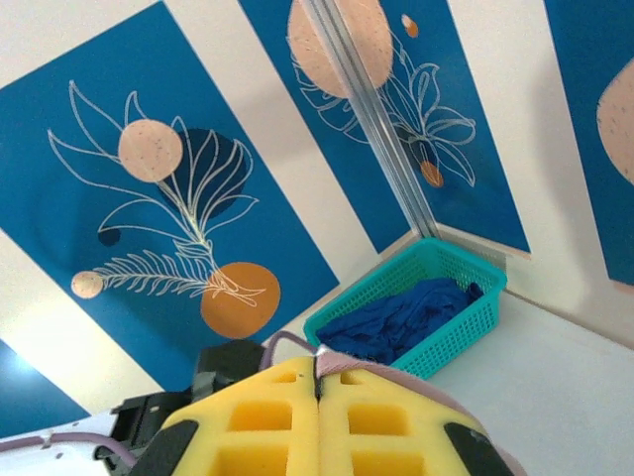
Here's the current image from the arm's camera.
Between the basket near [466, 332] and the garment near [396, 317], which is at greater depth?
It's the garment.
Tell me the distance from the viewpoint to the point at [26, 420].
Roughly 68.6 cm.
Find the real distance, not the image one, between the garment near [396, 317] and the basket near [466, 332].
Around 14.5 cm.
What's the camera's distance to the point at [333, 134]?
I'd say 76.5 cm.
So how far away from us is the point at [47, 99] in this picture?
The camera is 58.6 cm from the point at [47, 99].
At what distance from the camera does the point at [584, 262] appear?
The camera is 54.3 cm from the point at [584, 262].
